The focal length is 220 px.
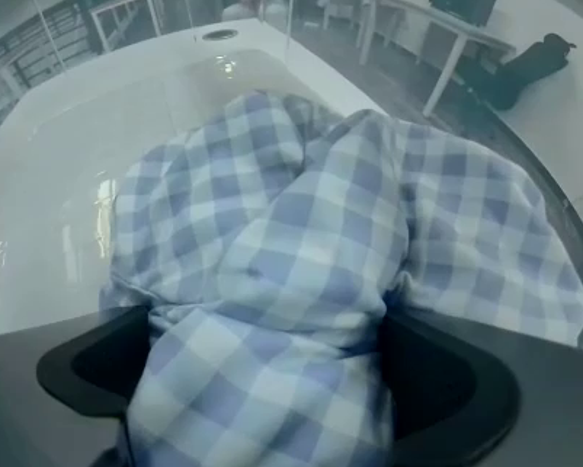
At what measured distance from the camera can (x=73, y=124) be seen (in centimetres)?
17.8

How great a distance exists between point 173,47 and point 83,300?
42.5 cm

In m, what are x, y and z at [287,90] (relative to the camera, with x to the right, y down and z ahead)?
(-0.001, -0.163, 0.222)

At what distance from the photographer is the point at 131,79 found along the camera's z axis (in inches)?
8.81

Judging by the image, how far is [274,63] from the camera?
0.834 feet

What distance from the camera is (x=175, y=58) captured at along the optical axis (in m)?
0.25

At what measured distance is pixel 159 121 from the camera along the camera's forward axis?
18.4 cm

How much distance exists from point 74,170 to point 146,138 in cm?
8.2

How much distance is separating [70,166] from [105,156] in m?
0.05

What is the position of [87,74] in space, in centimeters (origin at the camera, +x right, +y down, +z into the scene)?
(-37.0, -28.4, 23.5)

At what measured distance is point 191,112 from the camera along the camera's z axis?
192mm

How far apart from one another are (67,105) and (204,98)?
24.5cm

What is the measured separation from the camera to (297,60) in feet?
0.86

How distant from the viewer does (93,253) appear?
12.0 cm

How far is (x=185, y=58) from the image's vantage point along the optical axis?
0.828 ft

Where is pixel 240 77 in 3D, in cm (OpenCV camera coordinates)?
(-6.0, -19.6, 23.0)
